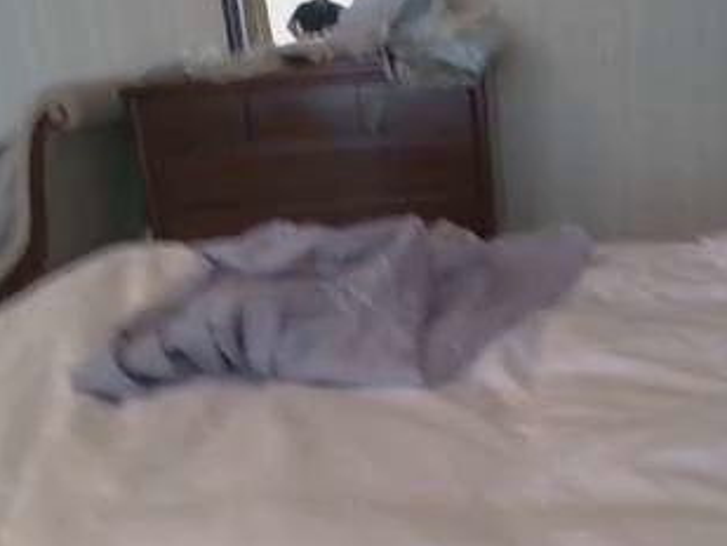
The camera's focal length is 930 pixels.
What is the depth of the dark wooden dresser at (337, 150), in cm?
300.3
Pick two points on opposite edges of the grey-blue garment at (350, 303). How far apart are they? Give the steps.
Real size ≈ 53.1 cm
Edges: (141, 314), (566, 292)
Size in pixels = √((566 - 141)² + (314 - 292)²) = 426 px
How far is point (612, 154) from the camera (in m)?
3.32
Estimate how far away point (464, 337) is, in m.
1.00
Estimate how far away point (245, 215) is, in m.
3.01
